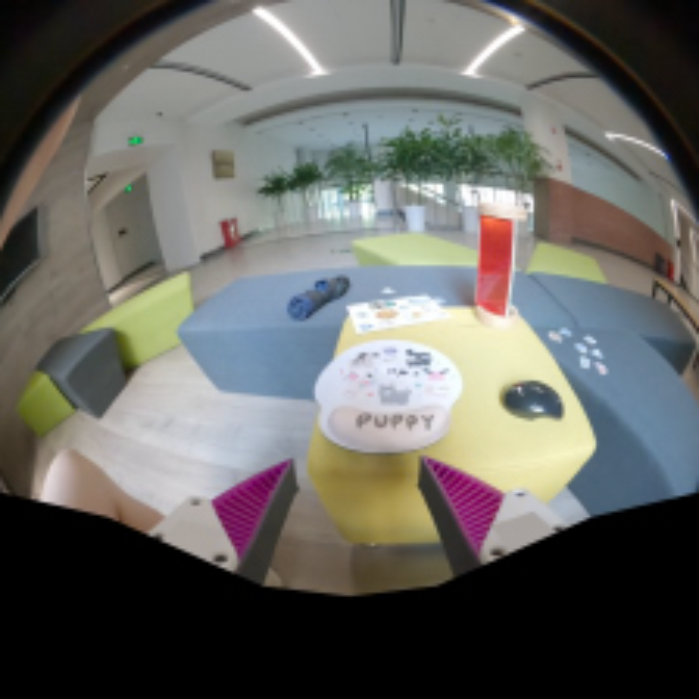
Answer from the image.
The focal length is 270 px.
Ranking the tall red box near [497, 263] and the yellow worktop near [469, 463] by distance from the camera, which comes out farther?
The tall red box

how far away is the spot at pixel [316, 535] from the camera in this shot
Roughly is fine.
Approx. 57 centimetres

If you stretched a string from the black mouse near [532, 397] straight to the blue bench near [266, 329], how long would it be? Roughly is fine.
Approx. 67 centimetres

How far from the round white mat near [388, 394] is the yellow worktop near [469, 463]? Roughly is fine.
Approx. 15 centimetres

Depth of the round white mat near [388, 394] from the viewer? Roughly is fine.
Approx. 38 centimetres

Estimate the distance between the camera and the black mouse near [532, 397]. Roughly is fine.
Approx. 31 centimetres

